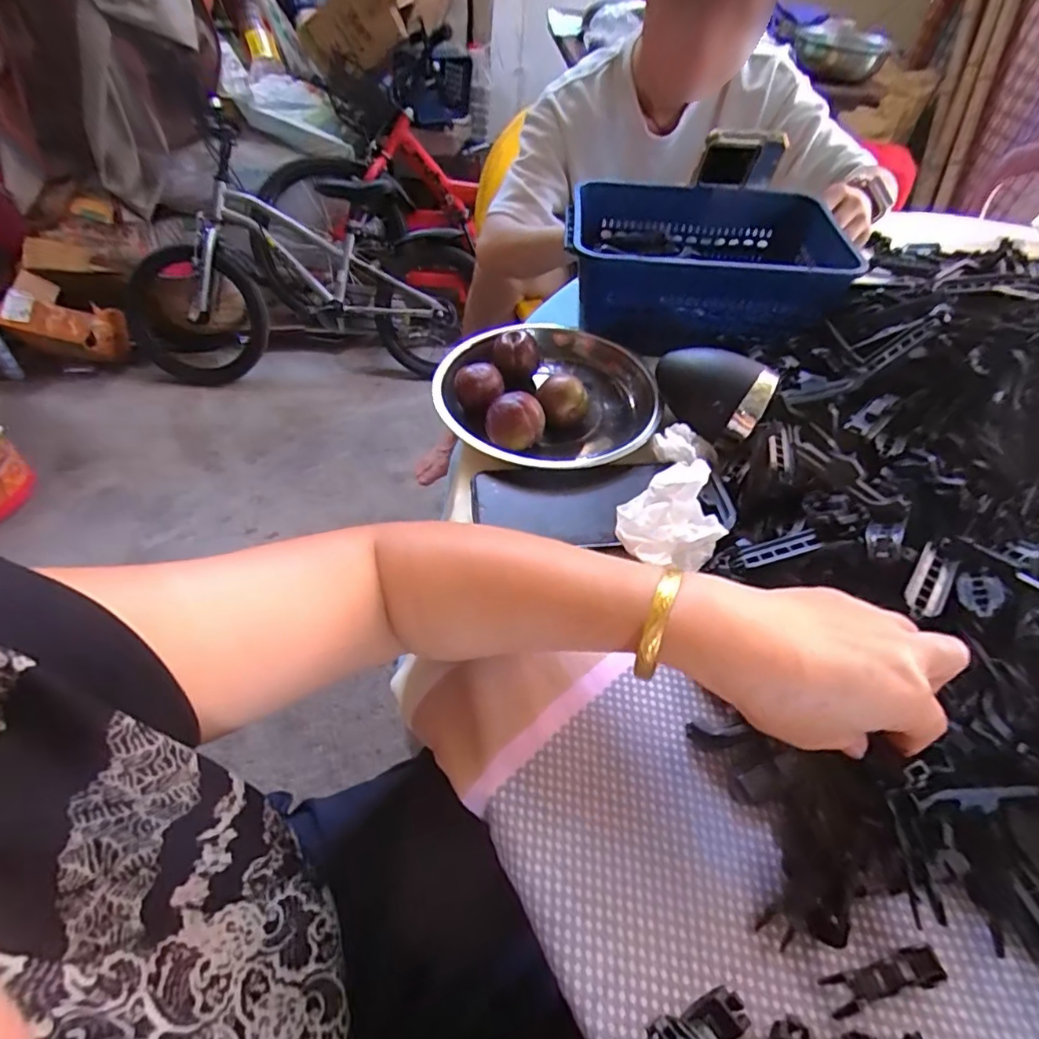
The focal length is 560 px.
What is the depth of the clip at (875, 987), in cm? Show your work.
Opposite edges: (831, 1015), (946, 974)
True span ≈ 5.4 cm
Apparent span = √((946 − 831)² + (1015 − 974)²) = 122 px
Depth = focal length × true span / apparent span = 560 × 5.4 / 122 = 24.8 cm
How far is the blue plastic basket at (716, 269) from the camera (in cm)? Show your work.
Opposite edges: (568, 250), (867, 261)
True span ≈ 30.3 cm
Apparent span = √((867 − 568)² + (261 − 250)²) = 299 px
Depth = focal length × true span / apparent span = 560 × 30.3 / 299 = 56.7 cm
